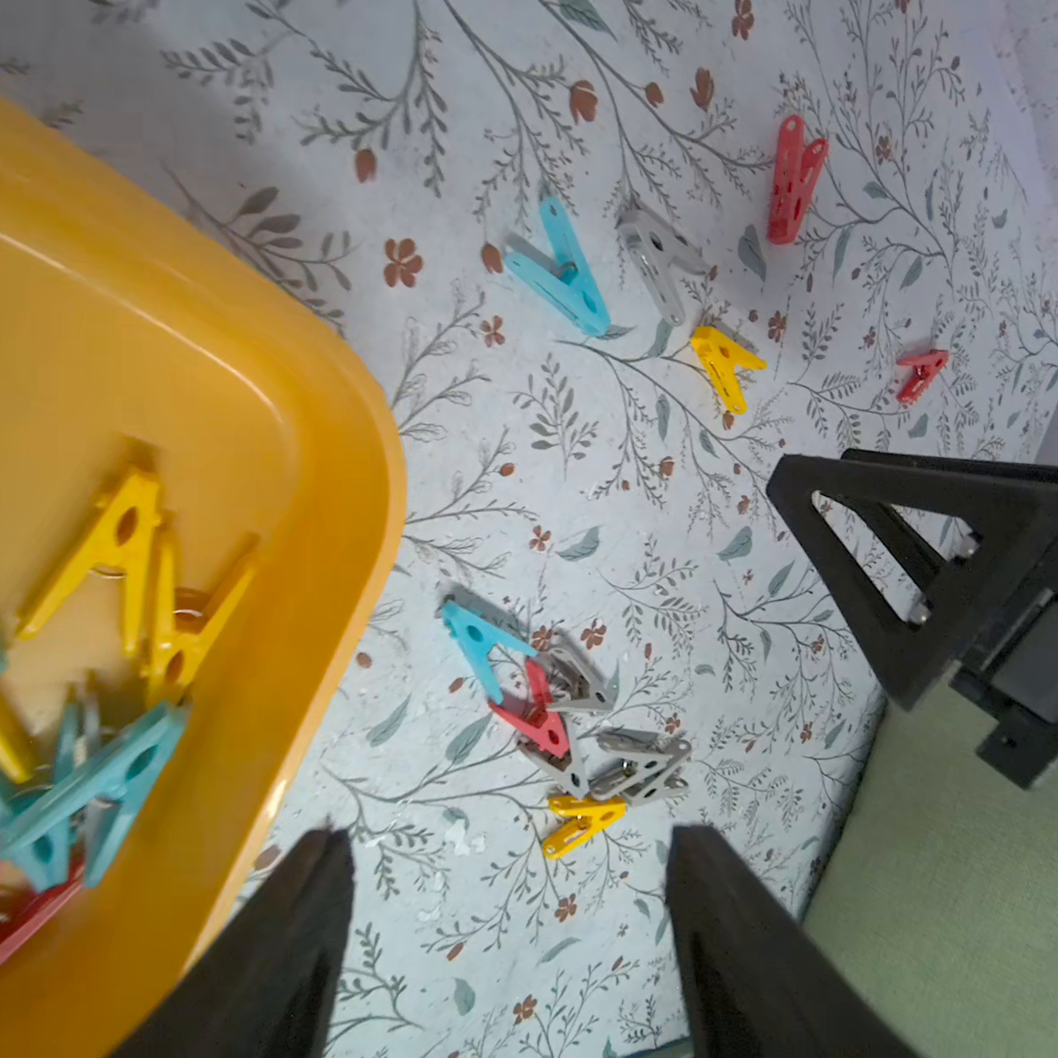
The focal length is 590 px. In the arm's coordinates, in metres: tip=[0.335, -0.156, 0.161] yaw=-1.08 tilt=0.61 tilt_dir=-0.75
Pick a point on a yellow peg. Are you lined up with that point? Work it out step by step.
Yellow peg: at (116, 545)
Where the gripper would land, going straight down: (340, 627)
Error right in the image ~ -0.051 m
Error up in the image ~ 0.021 m
Image right, in the arm's axes = (cos(yaw), sin(yaw)) = (cos(-1.08), sin(-1.08)) = (0.471, -0.882)
Image up, in the arm's axes = (-sin(yaw), cos(yaw)) = (0.882, 0.471)
Move = error right * image right + error up * image up = -0.051 * (0.471, -0.882) + 0.021 * (0.882, 0.471) = (-0.005, 0.055) m
New position = tip + move = (0.335, -0.156) + (-0.005, 0.055) = (0.330, -0.101) m
Distance to move = sqrt((-0.005)**2 + 0.055**2) = 0.055 m
Lined up (within 0.02 m)? 0.055 >= 0.02, so no
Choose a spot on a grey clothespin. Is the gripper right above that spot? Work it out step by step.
Grey clothespin: at (663, 251)
Where the gripper would land, going straight down: (340, 627)
Error right in the image ~ 0.174 m
Error up in the image ~ 0.112 m
Image right, in the arm's axes = (cos(yaw), sin(yaw)) = (cos(-1.08), sin(-1.08)) = (0.471, -0.882)
Image up, in the arm's axes = (-sin(yaw), cos(yaw)) = (0.882, 0.471)
Move = error right * image right + error up * image up = 0.174 * (0.471, -0.882) + 0.112 * (0.882, 0.471) = (0.181, -0.101) m
New position = tip + move = (0.335, -0.156) + (0.181, -0.101) = (0.516, -0.257) m
Distance to move = sqrt(0.181**2 + (-0.101)**2) = 0.207 m
Lined up (within 0.02 m)? 0.207 >= 0.02, so no
